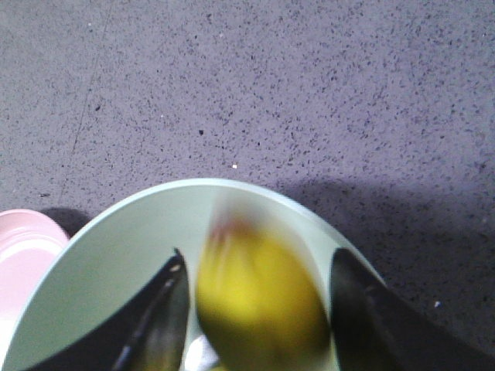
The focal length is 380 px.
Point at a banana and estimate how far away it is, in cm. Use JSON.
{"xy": [261, 316], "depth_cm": 11.9}
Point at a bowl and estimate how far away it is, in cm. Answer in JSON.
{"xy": [119, 250], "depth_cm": 21.6}
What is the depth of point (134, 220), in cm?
20.1
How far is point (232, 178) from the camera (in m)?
0.289
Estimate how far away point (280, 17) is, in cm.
32.7
